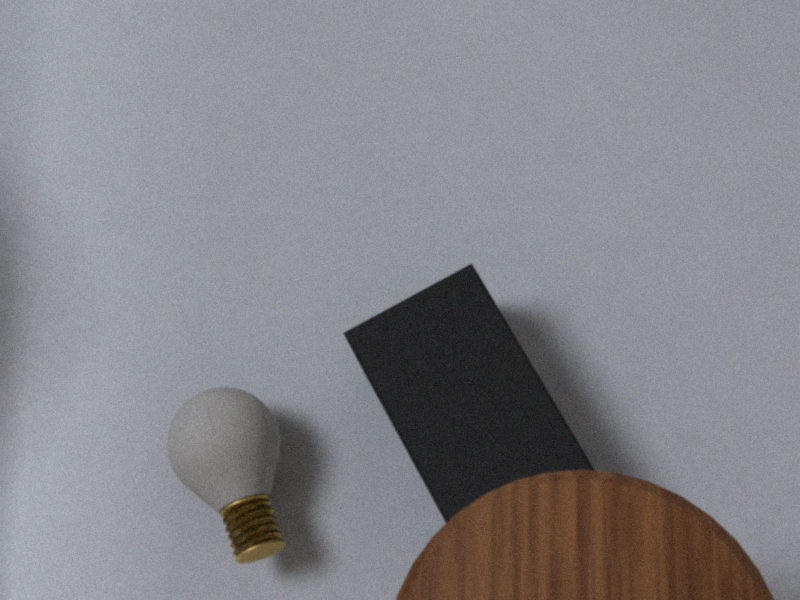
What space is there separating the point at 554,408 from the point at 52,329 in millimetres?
132

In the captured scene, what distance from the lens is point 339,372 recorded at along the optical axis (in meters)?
0.339

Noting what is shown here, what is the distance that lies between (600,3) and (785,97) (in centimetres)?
5.3

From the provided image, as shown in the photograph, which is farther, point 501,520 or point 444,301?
point 444,301

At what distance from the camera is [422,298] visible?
1.025 ft

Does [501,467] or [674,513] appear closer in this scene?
[674,513]

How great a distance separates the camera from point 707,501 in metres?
0.317

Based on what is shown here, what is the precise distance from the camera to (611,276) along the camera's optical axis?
338mm

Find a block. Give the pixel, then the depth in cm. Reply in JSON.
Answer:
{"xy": [462, 392], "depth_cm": 30.4}

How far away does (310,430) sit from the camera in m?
0.335

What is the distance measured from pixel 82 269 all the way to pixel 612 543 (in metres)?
0.188

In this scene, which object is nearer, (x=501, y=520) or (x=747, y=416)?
(x=501, y=520)

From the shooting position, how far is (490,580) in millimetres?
214

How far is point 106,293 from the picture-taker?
0.354m

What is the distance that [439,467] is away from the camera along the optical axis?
29.9 cm

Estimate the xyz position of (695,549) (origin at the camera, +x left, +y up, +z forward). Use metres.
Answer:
(-0.045, -0.038, 0.212)

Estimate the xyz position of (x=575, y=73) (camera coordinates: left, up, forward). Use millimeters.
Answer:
(-45, 58, 357)

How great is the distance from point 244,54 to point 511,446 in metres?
0.137
